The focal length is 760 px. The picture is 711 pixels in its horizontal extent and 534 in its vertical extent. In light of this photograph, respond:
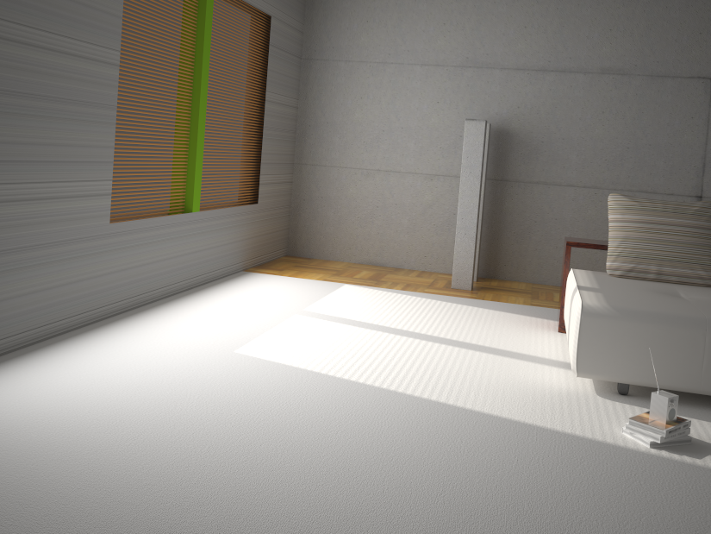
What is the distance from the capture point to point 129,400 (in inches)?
148

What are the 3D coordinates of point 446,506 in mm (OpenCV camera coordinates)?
(338, 880, 2928)

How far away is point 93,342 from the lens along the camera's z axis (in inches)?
186

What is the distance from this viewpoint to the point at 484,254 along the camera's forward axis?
27.8 ft

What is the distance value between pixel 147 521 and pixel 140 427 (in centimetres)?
86

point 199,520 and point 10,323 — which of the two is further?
point 10,323

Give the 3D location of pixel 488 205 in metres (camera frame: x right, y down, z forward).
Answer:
(1.47, -0.68, 8.39)

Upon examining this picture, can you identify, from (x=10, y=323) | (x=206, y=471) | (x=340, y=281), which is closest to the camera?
(x=206, y=471)

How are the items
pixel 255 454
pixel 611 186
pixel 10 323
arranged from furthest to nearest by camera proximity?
pixel 611 186 > pixel 10 323 > pixel 255 454

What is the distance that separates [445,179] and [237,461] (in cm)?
577

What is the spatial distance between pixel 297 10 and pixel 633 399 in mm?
5780

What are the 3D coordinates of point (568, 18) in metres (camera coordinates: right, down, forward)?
(2.28, -2.65, 7.93)

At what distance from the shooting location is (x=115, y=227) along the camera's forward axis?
207 inches

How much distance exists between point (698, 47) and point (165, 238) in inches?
223

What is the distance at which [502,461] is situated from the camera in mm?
3389

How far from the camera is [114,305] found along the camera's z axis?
539 centimetres

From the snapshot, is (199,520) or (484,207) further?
(484,207)

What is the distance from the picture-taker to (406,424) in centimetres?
374

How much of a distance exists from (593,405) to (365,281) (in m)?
3.63

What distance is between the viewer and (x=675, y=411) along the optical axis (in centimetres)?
378

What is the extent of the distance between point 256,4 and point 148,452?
5.16m

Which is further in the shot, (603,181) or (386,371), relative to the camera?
(603,181)

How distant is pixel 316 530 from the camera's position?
2.67 meters
